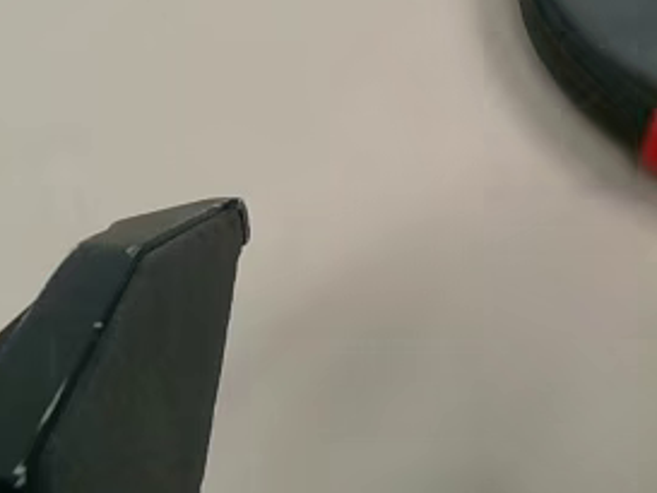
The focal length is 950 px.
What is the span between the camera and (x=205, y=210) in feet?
0.314

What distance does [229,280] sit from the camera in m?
0.101

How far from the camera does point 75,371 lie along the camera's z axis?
6.9cm

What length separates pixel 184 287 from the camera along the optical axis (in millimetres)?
87

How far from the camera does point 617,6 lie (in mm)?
228

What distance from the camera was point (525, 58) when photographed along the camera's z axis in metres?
0.254

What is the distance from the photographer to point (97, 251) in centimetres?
8.0

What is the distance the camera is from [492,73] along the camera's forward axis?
9.92 inches

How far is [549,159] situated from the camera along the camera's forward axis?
228mm
